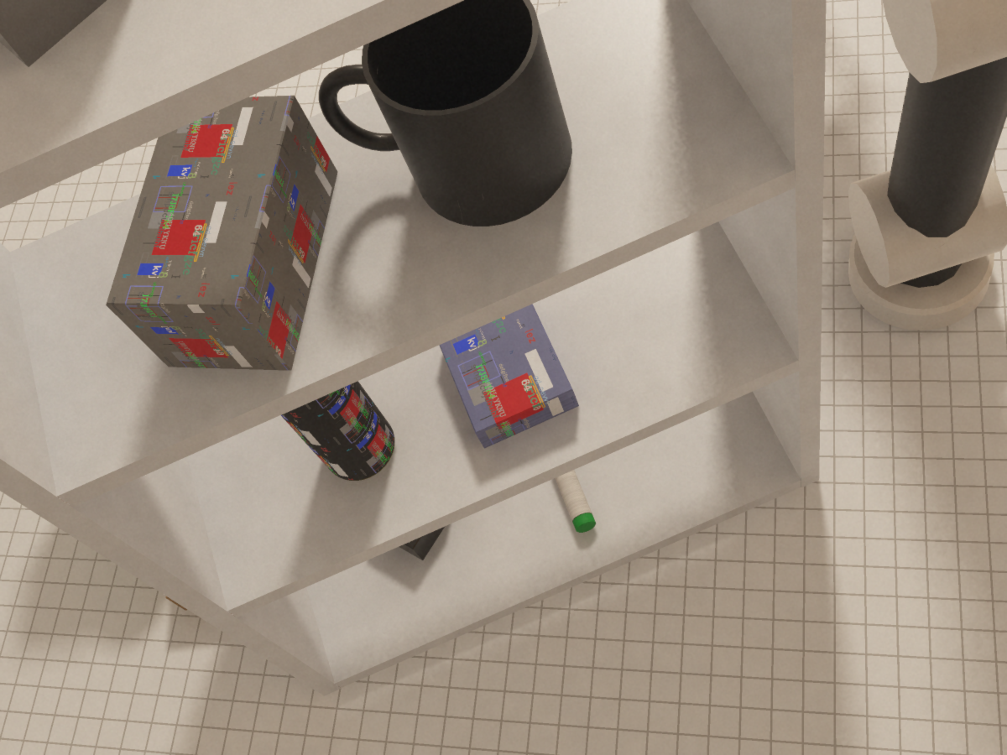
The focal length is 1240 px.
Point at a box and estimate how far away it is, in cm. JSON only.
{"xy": [227, 238], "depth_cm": 62.1}
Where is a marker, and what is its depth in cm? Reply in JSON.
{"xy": [576, 502], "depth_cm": 105.0}
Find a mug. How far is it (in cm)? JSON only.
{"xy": [481, 139], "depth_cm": 61.1}
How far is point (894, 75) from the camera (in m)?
1.21
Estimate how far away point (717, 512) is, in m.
1.04
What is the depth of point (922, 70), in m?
0.77
